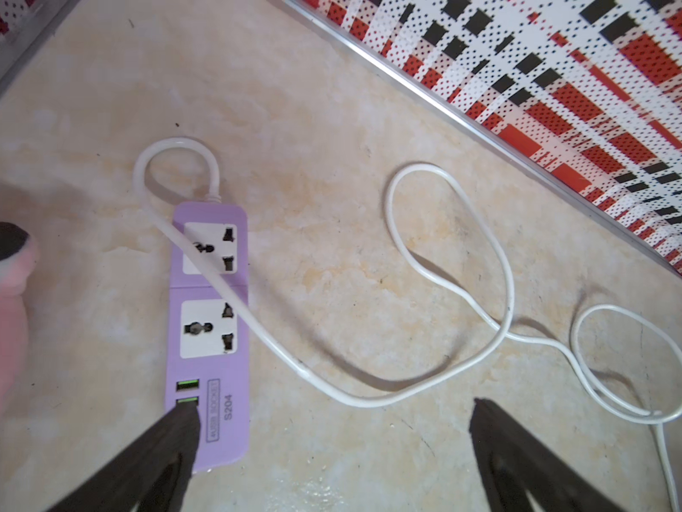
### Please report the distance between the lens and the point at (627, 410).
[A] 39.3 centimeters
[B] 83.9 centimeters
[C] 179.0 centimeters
A

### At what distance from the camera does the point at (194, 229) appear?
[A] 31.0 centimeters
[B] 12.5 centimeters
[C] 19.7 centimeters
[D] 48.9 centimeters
C

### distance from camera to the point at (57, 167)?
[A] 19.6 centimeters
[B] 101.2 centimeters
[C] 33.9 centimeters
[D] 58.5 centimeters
A

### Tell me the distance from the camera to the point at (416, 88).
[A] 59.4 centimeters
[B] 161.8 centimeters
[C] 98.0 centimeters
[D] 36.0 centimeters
D

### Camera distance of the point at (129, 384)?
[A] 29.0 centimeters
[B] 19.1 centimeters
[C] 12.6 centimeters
B

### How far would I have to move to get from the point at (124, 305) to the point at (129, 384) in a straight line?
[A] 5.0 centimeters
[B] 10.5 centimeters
A

